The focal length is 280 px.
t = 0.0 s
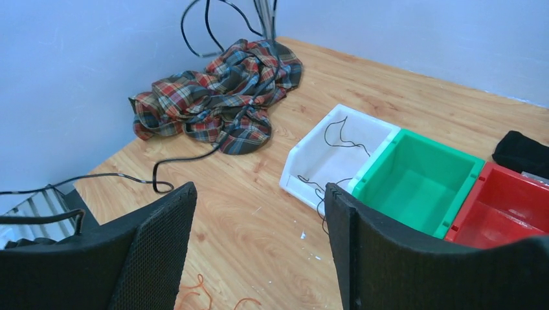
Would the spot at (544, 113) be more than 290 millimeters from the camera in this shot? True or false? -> True.
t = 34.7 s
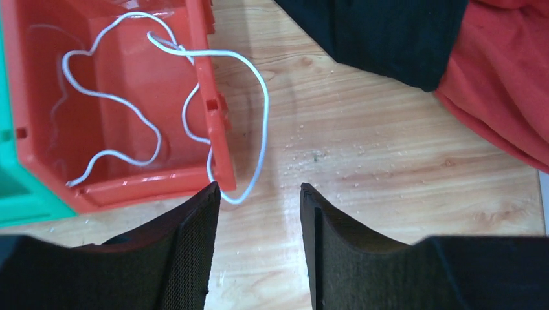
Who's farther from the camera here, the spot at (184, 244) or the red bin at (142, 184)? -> Out of the spot at (184, 244) and the red bin at (142, 184), the one further from the camera is the red bin at (142, 184).
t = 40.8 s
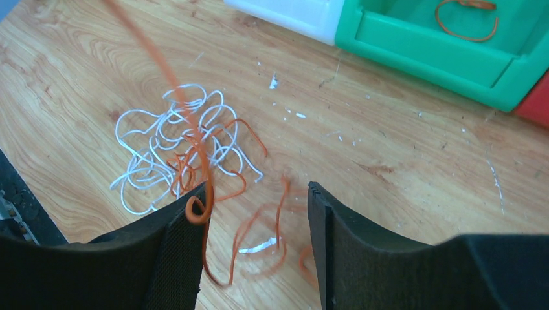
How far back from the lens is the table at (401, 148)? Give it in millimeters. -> Looking through the camera, the table at (401, 148) is about 197 millimeters away.
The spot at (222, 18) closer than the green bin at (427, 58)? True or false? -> False.
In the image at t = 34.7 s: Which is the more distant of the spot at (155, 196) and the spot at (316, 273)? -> Of the spot at (155, 196) and the spot at (316, 273), the camera is farther from the spot at (155, 196).
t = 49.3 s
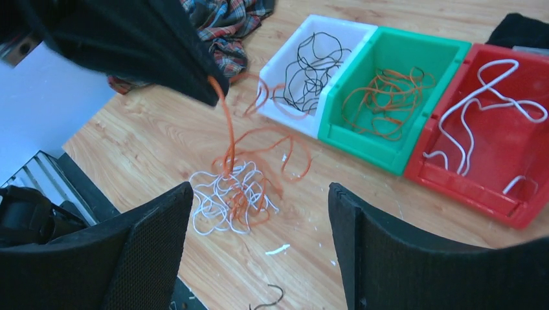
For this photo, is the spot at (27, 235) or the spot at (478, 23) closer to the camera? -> The spot at (27, 235) and the spot at (478, 23) differ in depth, and the closer of them is the spot at (27, 235).
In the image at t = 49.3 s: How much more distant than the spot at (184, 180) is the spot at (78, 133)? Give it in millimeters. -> The camera's distance to the spot at (78, 133) is greater than its distance to the spot at (184, 180) by 163 millimeters.
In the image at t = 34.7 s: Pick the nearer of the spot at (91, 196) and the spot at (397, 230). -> Of the spot at (91, 196) and the spot at (397, 230), the lower depth value goes to the spot at (91, 196).
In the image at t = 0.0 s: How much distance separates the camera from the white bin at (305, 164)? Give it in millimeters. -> The white bin at (305, 164) appears at a camera distance of 491 millimeters.
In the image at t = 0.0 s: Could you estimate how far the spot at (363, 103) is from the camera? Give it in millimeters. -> The spot at (363, 103) appears at a camera distance of 615 millimeters.
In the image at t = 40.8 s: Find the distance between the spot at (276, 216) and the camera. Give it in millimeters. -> The spot at (276, 216) appears at a camera distance of 206 millimeters.
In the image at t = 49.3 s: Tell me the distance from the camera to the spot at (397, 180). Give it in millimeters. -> The camera sees the spot at (397, 180) at a depth of 359 millimeters.
